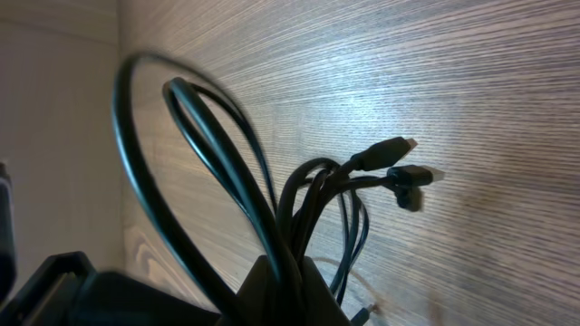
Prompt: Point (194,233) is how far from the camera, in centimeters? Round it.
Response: The estimated depth of point (194,233) from the camera is 46 centimetres.

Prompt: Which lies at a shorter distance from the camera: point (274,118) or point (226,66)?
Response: Out of point (274,118) and point (226,66), closest to the camera is point (274,118).

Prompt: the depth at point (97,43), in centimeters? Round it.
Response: In camera coordinates, point (97,43) has a depth of 71 centimetres.

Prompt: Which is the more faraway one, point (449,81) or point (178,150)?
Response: Between point (449,81) and point (178,150), the more distant from the lens is point (178,150).

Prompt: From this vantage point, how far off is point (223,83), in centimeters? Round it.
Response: The z-distance from the camera to point (223,83) is 37 centimetres.

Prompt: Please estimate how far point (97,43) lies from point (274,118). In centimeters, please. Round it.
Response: A straight line from point (97,43) to point (274,118) would be 65 centimetres long.

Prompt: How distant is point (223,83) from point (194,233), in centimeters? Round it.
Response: From point (194,233) to point (223,83) it is 24 centimetres.

